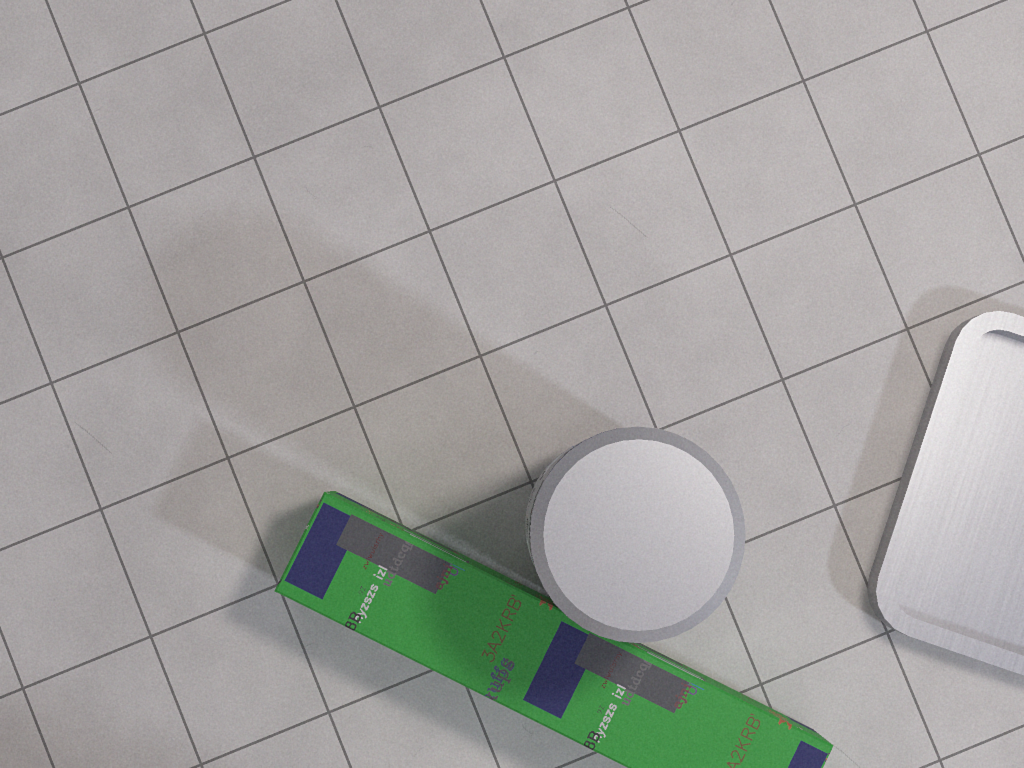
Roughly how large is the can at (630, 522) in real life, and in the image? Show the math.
Real size ≈ 6.6 cm
Opposite edges: (589, 438), (685, 631)
Apparent size = √((685 − 589)² + (631 − 438)²) = 216 px
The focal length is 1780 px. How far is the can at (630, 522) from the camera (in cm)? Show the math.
Distance from the camera = focal length × real size ÷ apparent size = 1780 × 6.6 ÷ 216 = 54.4 cm
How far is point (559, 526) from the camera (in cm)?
54.1
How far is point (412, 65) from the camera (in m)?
0.672
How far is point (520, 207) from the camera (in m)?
0.669
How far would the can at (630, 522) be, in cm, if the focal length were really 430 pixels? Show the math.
Distance from the camera = focal length × real size ÷ apparent size = 430 × 6.6 ÷ 216 = 13.1 cm
